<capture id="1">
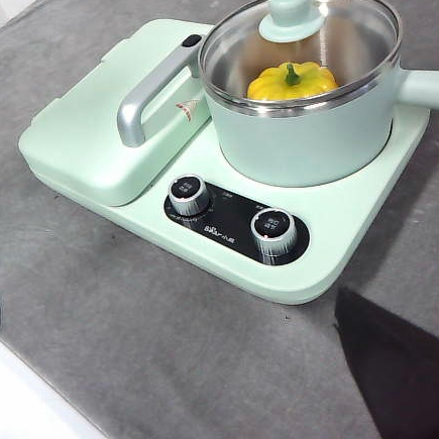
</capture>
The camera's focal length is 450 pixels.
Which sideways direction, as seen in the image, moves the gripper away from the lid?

left

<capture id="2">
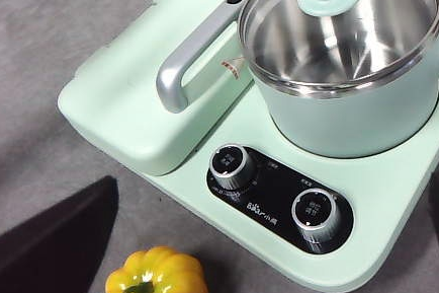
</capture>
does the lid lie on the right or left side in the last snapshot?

right

